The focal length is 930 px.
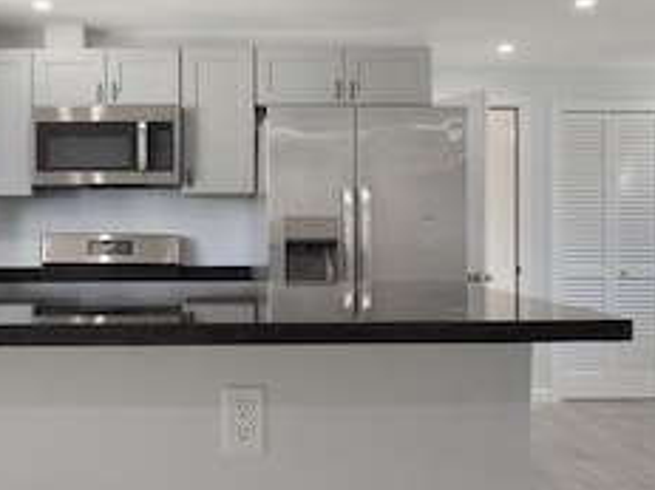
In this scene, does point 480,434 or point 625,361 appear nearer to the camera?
point 480,434

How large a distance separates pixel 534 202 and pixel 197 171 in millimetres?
2701

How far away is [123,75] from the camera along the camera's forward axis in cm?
486

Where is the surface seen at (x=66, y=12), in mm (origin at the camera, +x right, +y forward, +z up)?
(-1329, 4553, 1184)

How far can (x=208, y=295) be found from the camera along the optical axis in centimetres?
194

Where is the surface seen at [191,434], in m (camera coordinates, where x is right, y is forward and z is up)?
(-0.26, 1.74, -0.36)

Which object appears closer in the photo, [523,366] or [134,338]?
[134,338]

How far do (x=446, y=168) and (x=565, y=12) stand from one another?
99cm

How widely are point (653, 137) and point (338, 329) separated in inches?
233

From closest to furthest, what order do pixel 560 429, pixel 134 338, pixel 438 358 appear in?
pixel 134 338, pixel 438 358, pixel 560 429

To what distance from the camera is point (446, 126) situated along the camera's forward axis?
4991 mm

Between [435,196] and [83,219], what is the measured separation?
200cm

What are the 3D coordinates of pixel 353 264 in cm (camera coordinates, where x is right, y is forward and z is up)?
(11, 492, -10)

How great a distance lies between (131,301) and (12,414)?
340mm

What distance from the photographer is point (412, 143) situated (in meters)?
4.98

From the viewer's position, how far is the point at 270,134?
485 centimetres

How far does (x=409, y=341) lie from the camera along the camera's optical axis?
1.46 m

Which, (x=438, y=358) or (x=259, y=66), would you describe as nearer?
(x=438, y=358)

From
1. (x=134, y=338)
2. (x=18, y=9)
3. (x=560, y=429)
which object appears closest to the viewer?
(x=134, y=338)

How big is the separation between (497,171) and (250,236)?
210 centimetres

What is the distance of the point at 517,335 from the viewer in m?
1.49

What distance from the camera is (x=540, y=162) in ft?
22.0

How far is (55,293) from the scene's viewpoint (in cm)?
201
